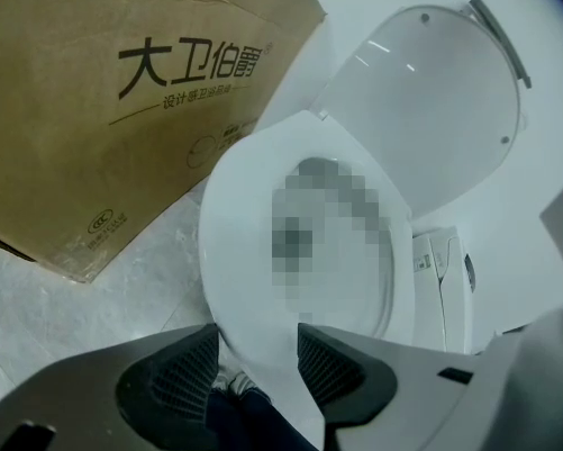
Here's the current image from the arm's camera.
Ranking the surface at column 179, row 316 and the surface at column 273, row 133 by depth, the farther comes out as the surface at column 179, row 316.
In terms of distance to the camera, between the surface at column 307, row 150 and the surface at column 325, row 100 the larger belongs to the surface at column 325, row 100.
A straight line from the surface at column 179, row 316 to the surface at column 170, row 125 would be 45.7 cm long.
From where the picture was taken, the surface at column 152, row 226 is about 42.2 cm away.
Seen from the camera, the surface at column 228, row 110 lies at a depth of 40.4 cm.
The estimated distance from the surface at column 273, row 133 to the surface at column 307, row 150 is 5.8 cm.
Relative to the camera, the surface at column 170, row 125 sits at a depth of 25.3 cm.
